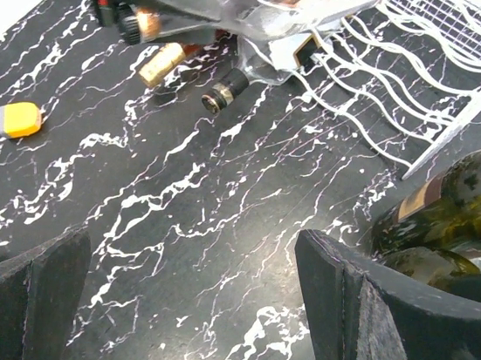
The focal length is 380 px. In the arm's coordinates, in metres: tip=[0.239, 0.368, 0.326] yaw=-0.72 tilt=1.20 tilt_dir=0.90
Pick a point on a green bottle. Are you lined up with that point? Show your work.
Green bottle: at (472, 201)
Where the gripper would land, going straight down: (239, 291)
Offset right in the picture ≈ 0.172 m
Offset up in the picture ≈ 0.043 m
Picture right, in the arm's axes = (cos(yaw), sin(yaw)) = (cos(-0.72), sin(-0.72)) = (0.752, -0.659)
Picture up, in the arm's axes = (-sin(yaw), cos(yaw)) = (0.659, 0.752)
Move = offset right × picture right + offset up × picture up = 0.172 × (0.752, -0.659) + 0.043 × (0.659, 0.752) = (0.158, -0.081) m
Goal = tip + move = (0.239, 0.368) + (0.158, -0.081) = (0.397, 0.287) m
Length of the move = √(0.158² + (-0.081)²) = 0.178 m
Lined up (within 0.02 m)? 0.178 ≥ 0.02, so no
